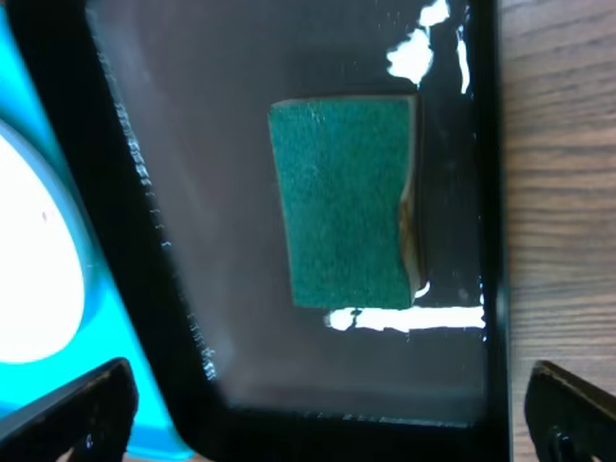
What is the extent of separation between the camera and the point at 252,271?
232mm

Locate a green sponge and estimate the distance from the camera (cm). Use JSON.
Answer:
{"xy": [345, 207], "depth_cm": 17.2}

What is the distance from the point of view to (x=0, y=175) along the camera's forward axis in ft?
0.833

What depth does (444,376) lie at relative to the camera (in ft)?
0.725

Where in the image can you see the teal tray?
(128,347)

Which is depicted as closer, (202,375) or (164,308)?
(164,308)

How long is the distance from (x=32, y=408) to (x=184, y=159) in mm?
161

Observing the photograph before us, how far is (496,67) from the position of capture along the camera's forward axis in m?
0.156

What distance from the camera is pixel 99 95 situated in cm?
20.5

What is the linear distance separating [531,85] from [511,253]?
0.240 ft

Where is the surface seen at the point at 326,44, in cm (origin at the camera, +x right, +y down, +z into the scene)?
(0.8, -7.8, 17.3)

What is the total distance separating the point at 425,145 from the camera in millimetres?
176

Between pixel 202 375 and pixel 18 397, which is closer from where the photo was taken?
pixel 202 375

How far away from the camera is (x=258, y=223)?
8.59 inches

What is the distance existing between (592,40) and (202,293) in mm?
223

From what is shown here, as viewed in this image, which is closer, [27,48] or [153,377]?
[27,48]

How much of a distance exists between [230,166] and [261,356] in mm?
119

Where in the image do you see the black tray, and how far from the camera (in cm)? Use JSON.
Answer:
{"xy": [218, 193], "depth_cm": 21.8}

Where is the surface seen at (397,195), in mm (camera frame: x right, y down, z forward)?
(35, -14, 161)

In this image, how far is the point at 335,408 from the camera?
25.6 centimetres
